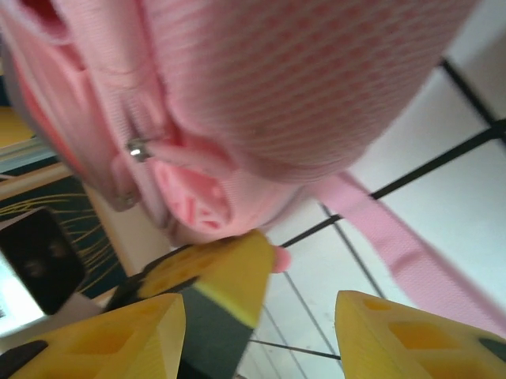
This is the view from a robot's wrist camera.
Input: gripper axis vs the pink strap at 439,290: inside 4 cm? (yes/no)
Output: no
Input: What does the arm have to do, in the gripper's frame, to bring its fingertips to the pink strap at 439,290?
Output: right 8.3 cm / down 3.0 cm / forward 3.8 cm
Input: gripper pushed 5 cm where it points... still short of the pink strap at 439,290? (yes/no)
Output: no
